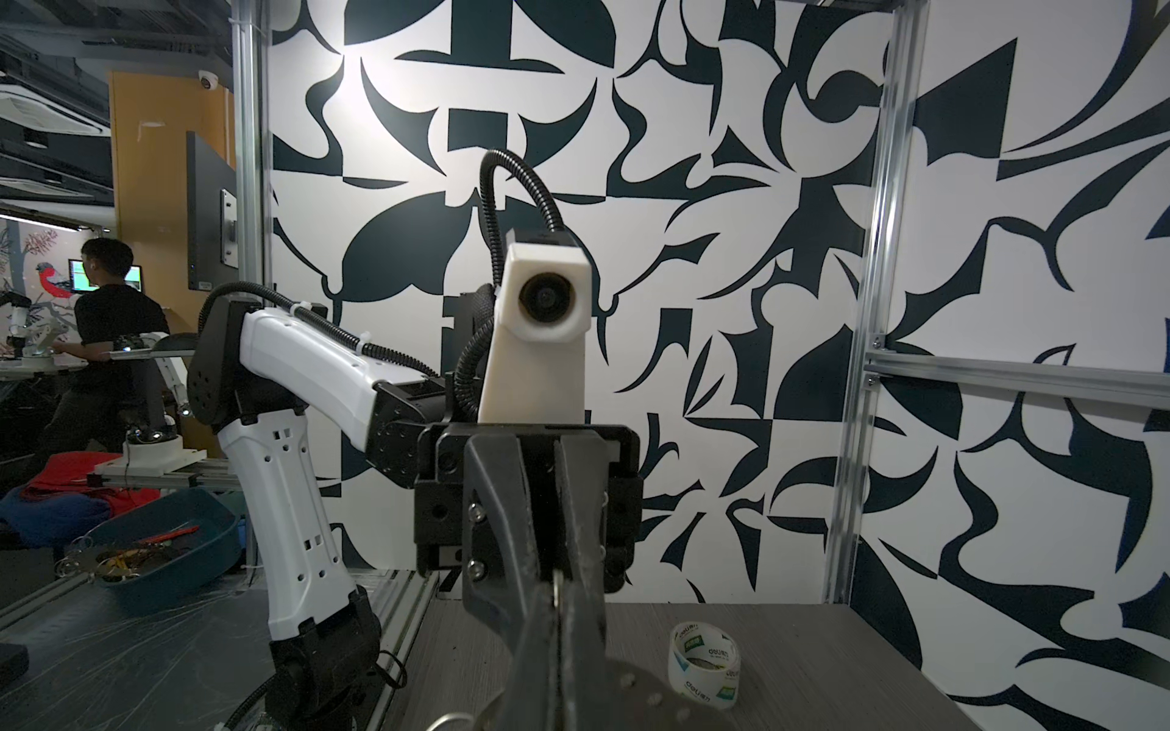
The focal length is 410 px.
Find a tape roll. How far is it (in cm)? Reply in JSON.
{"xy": [704, 643], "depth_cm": 56.4}
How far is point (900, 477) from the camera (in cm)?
65.6
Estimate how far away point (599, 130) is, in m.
0.671
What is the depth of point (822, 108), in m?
0.686
